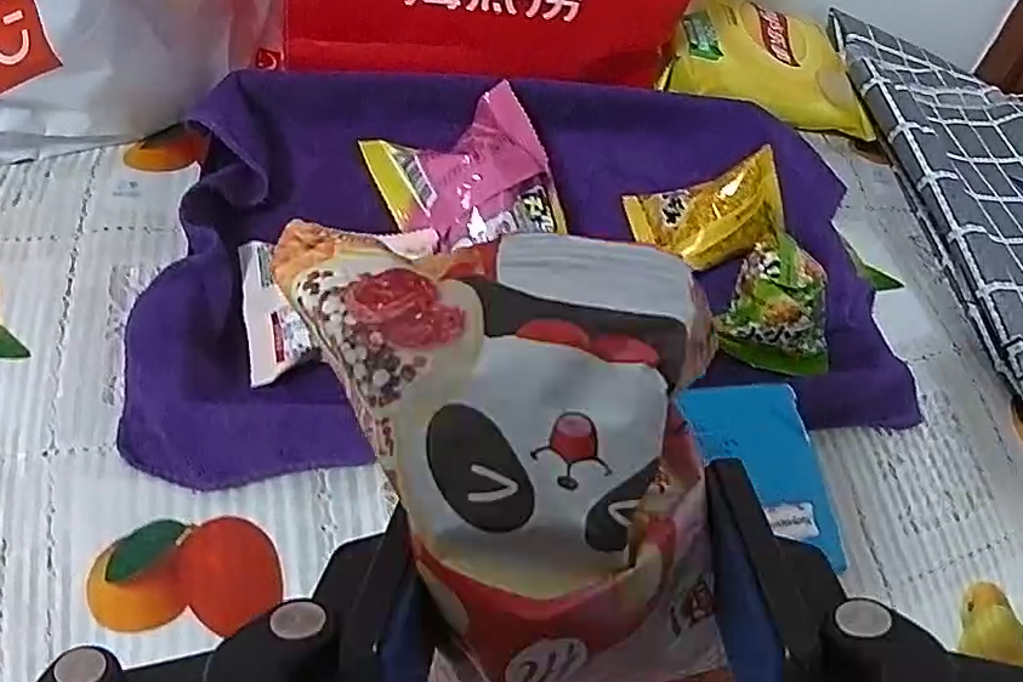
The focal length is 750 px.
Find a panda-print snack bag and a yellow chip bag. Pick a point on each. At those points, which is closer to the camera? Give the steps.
Panda-print snack bag: pixel (511, 375), depth ~ 9.1 cm
Yellow chip bag: pixel (712, 221), depth ~ 38.2 cm
Comparison: 9.1 < 38.2
Closer: panda-print snack bag
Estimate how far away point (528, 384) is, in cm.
9.1
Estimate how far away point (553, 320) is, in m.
0.097
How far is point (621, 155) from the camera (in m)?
0.449
